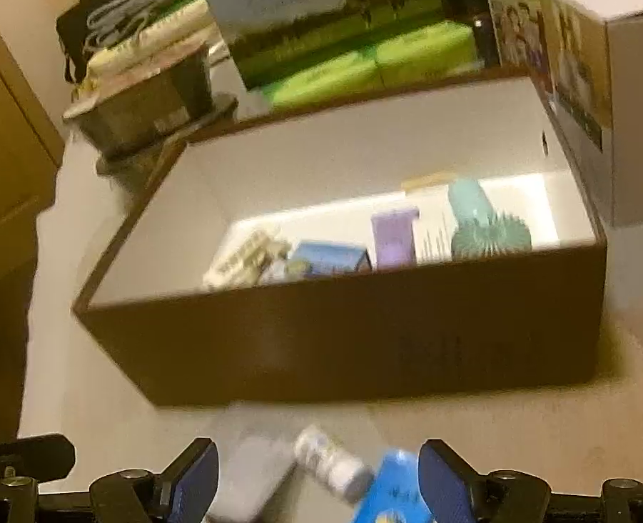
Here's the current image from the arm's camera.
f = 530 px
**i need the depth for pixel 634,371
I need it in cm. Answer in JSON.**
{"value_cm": 30.0}

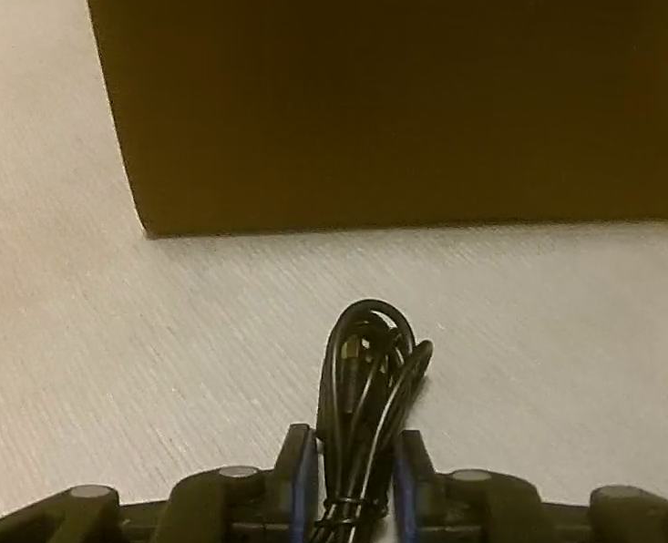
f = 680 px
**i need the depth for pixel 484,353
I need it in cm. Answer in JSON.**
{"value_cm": 18.8}

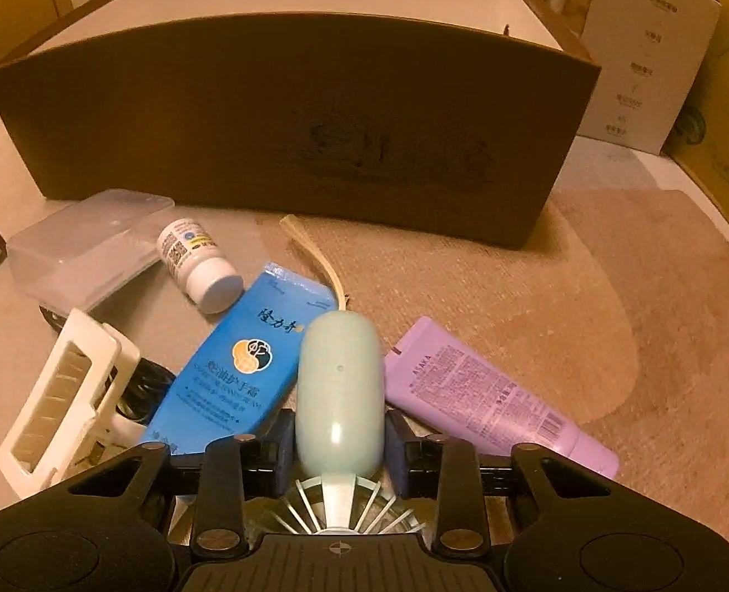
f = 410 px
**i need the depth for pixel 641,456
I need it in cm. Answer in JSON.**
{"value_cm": 15.8}

